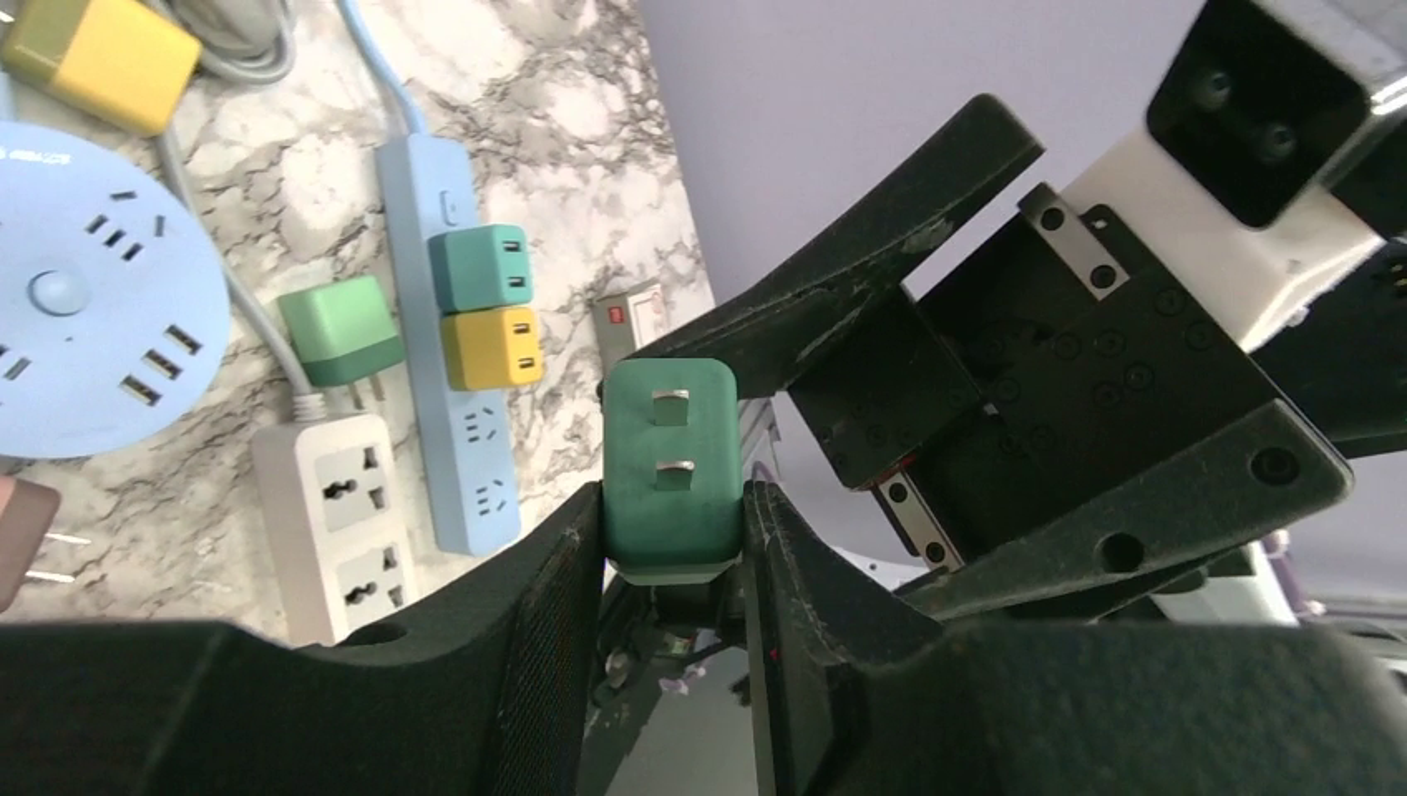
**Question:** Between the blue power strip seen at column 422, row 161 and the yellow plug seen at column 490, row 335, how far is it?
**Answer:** Best guess: 3.9 inches.

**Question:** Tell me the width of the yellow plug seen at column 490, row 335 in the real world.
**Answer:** 1.9 inches or so.

